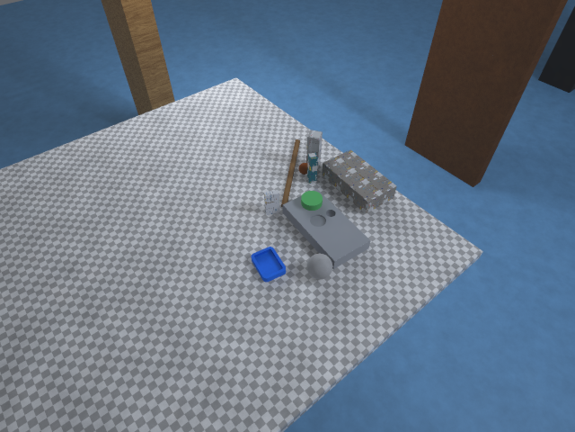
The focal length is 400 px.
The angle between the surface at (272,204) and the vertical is 0°.
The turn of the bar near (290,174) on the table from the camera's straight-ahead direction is 9°.
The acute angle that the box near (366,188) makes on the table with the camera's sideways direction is 55°.
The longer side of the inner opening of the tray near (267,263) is 0.063 m.
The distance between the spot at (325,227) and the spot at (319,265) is 0.129 m.
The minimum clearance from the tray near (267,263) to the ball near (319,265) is 0.047 m.
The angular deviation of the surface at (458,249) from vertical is 90°.
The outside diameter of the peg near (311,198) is 0.053 m.
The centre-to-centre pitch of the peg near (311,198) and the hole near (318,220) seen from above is 0.060 m.
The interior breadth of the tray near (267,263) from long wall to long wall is 0.043 m.
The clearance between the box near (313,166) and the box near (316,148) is 0.030 m.
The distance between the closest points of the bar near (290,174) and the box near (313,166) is 0.039 m.
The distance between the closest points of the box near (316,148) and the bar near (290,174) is 0.032 m.
